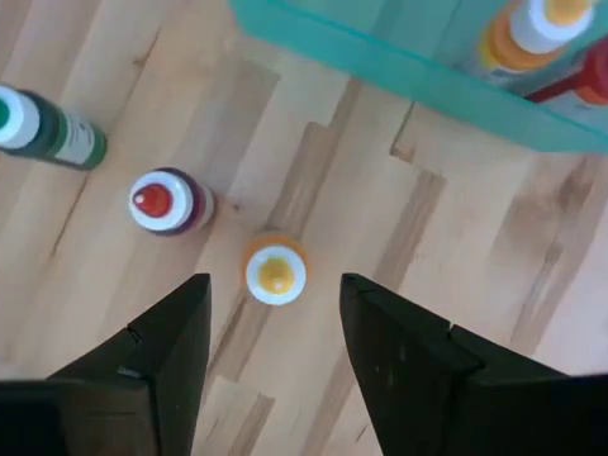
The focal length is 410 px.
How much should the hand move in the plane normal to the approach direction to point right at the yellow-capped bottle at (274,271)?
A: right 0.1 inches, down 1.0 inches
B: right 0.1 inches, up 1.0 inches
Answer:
A
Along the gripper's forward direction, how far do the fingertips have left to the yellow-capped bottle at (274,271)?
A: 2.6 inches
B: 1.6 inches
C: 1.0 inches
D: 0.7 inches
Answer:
A
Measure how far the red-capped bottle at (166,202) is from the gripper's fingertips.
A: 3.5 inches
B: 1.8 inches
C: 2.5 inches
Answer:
A
